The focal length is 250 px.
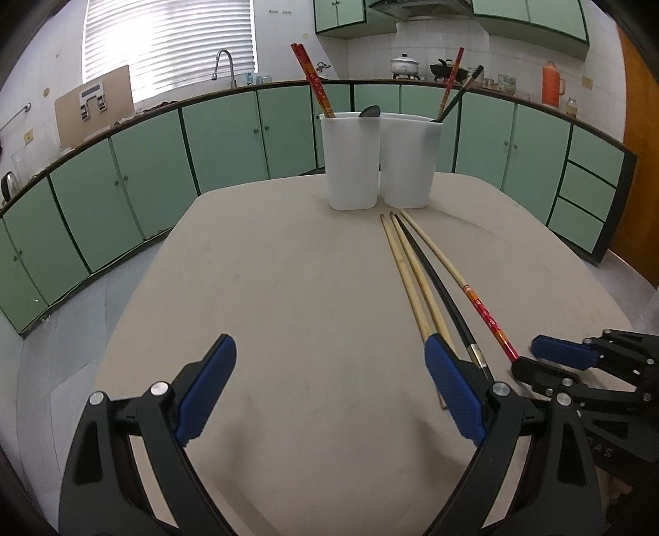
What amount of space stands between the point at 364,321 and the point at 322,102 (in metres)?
0.221

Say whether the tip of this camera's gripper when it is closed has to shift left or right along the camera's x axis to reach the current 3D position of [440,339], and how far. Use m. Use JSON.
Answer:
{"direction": "right", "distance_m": 0.049}

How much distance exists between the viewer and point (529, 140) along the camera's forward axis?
0.960 m

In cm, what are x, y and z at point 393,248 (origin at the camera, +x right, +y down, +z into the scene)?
(6.3, -2.3, 25.1)

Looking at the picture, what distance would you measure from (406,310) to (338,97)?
2.037m

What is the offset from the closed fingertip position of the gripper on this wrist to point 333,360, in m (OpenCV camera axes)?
(0.002, 0.024, 0.029)

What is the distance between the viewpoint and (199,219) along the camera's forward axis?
1.101 ft

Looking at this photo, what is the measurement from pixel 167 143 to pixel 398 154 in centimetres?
137.7

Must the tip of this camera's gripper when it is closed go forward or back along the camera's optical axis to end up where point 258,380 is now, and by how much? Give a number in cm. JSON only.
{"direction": "forward", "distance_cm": 1.9}

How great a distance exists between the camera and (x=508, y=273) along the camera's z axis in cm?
21.2

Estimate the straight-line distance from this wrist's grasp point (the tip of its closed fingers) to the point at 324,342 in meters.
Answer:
0.044

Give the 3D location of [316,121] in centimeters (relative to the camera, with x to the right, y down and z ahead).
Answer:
(-11.2, -110.9, 165.7)

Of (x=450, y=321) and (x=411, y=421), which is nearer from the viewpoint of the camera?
(x=411, y=421)

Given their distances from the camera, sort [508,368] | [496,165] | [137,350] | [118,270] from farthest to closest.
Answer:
[496,165] → [118,270] → [137,350] → [508,368]

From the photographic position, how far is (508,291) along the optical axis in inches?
7.63

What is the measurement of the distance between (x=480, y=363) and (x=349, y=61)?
302.0 cm

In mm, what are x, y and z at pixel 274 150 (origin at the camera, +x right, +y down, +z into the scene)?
(-379, -803, 1534)

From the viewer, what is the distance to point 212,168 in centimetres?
132.1

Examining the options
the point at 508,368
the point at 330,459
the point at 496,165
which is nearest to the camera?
the point at 330,459

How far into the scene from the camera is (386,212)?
1.038 ft

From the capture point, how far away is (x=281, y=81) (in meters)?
1.762

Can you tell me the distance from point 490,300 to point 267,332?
187 millimetres

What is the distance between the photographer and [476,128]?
46.69 inches

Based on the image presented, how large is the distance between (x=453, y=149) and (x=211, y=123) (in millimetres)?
1514

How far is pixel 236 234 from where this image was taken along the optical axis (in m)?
0.293

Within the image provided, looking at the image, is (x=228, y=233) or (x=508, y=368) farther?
(x=228, y=233)

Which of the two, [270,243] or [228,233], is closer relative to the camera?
[270,243]
